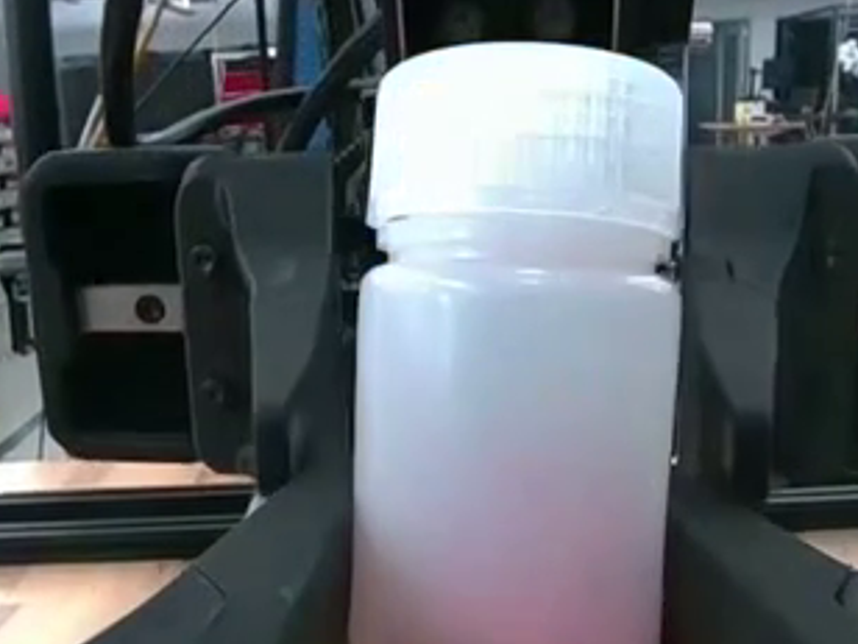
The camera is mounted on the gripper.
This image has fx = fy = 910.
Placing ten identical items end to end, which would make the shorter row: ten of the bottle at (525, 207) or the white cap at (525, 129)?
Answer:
The white cap
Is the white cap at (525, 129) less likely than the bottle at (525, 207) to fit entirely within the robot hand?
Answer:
No
